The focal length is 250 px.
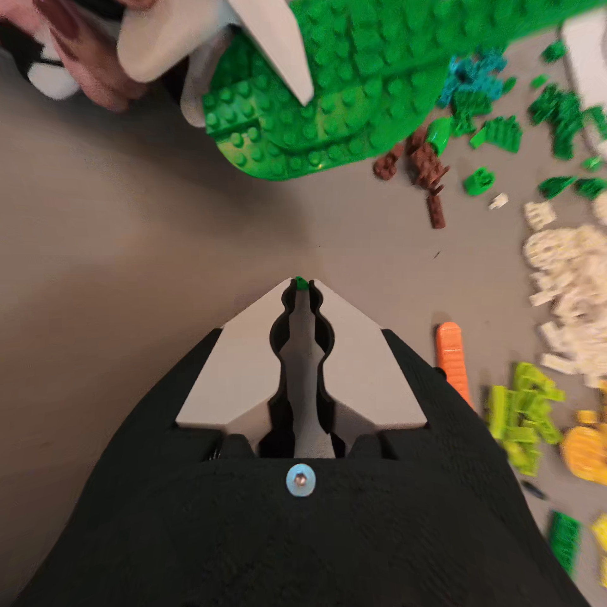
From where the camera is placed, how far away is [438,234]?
183 mm

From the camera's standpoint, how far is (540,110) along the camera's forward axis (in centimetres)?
21.0

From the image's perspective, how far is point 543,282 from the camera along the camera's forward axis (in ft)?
0.609

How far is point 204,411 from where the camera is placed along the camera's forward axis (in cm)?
6.7

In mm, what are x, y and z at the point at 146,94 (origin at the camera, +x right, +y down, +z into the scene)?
(-99, -132, 161)

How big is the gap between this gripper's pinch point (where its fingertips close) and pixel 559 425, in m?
0.204

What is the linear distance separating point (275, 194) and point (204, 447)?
149mm

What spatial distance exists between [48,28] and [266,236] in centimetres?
13.8

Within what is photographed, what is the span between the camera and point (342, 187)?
0.175 meters

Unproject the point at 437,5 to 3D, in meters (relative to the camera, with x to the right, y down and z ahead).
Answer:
(0.043, -0.095, 0.081)

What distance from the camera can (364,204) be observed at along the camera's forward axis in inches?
6.93

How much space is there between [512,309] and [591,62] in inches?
10.13

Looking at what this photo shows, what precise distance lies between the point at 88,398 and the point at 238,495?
0.127 metres

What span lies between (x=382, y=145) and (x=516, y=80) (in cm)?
23.8

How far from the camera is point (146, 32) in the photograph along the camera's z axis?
0.095 m

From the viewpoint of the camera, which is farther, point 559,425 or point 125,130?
point 559,425

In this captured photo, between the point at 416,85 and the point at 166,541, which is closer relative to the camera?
the point at 166,541

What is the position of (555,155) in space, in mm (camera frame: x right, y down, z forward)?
(210, -124, 213)

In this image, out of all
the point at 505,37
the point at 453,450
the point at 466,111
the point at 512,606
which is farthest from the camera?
the point at 466,111

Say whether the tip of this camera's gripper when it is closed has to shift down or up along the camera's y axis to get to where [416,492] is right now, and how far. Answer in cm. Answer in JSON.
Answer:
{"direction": "down", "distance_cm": 4.9}

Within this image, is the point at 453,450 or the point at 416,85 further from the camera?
the point at 416,85

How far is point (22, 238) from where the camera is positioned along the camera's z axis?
0.136 m

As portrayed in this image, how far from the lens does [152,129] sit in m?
0.158

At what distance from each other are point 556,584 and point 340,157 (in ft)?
0.397

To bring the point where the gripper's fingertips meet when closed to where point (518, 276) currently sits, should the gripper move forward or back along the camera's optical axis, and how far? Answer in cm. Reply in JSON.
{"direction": "forward", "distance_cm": 3.6}

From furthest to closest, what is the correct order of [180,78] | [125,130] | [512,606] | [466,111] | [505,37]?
[466,111] > [125,130] > [180,78] > [505,37] > [512,606]

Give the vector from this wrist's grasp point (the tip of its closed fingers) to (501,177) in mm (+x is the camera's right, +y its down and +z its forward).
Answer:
(157, -86, 48)
